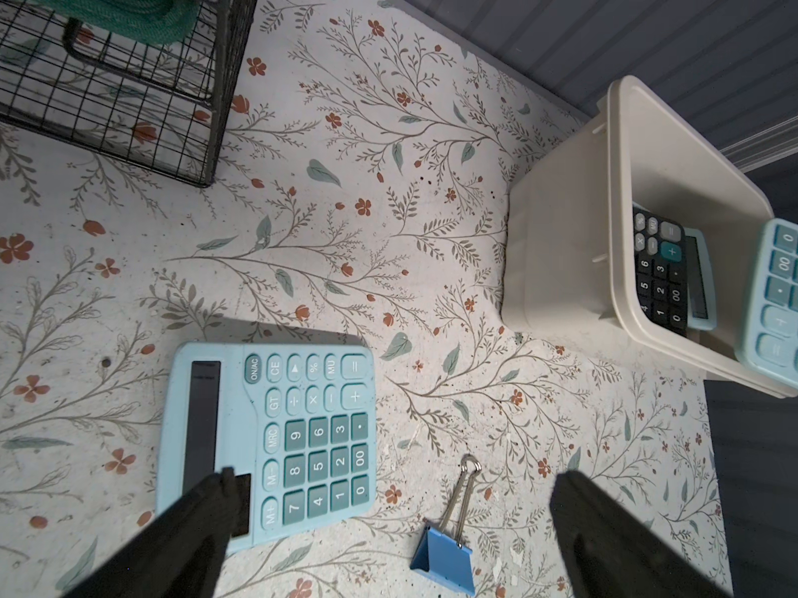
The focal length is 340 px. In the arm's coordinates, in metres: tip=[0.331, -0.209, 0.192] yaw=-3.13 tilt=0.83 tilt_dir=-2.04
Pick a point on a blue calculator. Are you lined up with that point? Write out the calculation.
Blue calculator: at (268, 409)
Where the gripper would land if lowered straight down: (286, 431)
Error right in the image ≈ -0.013 m
Error up in the image ≈ 0.014 m
Image right, in the arm's axes = (cos(yaw), sin(yaw)) = (cos(-3.13), sin(-3.13)) = (-1.000, -0.012)
Image up, in the arm's axes = (-sin(yaw), cos(yaw)) = (0.012, -1.000)
Move = error right · image right + error up · image up = -0.013 · (-1.000, -0.012) + 0.014 · (0.012, -1.000) = (0.013, -0.014) m
New position = tip + move = (0.331, -0.209) + (0.013, -0.014) = (0.344, -0.223) m
Distance to move = √(0.013² + (-0.014)²) = 0.019 m
Lined up (within 0.02 m)? 0.019 < 0.02, so yes
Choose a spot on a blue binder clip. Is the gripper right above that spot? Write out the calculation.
Blue binder clip: at (441, 559)
Where the gripper would land if lowered straight down: (286, 431)
Error right in the image ≈ 0.129 m
Error up in the image ≈ -0.098 m
Image right, in the arm's axes = (cos(yaw), sin(yaw)) = (cos(-3.13), sin(-3.13)) = (-1.000, -0.012)
Image up, in the arm's axes = (-sin(yaw), cos(yaw)) = (0.012, -1.000)
Move = error right · image right + error up · image up = 0.129 · (-1.000, -0.012) + (-0.098) · (0.012, -1.000) = (-0.130, 0.096) m
New position = tip + move = (0.331, -0.209) + (-0.130, 0.096) = (0.201, -0.113) m
Distance to move = √((-0.130)² + 0.096²) = 0.162 m
Lined up (within 0.02 m)? 0.162 ≥ 0.02, so no
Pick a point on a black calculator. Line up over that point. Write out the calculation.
Black calculator: at (660, 270)
Where the gripper would land if lowered straight down: (286, 431)
Error right in the image ≈ 0.325 m
Error up in the image ≈ 0.128 m
Image right, in the arm's axes = (cos(yaw), sin(yaw)) = (cos(-3.13), sin(-3.13)) = (-1.000, -0.012)
Image up, in the arm's axes = (-sin(yaw), cos(yaw)) = (0.012, -1.000)
Move = error right · image right + error up · image up = 0.325 · (-1.000, -0.012) + 0.128 · (0.012, -1.000) = (-0.323, -0.132) m
New position = tip + move = (0.331, -0.209) + (-0.323, -0.132) = (0.008, -0.341) m
Distance to move = √((-0.323)² + (-0.132)²) = 0.349 m
Lined up before the move (within 0.02 m)? 0.349 ≥ 0.02, so no
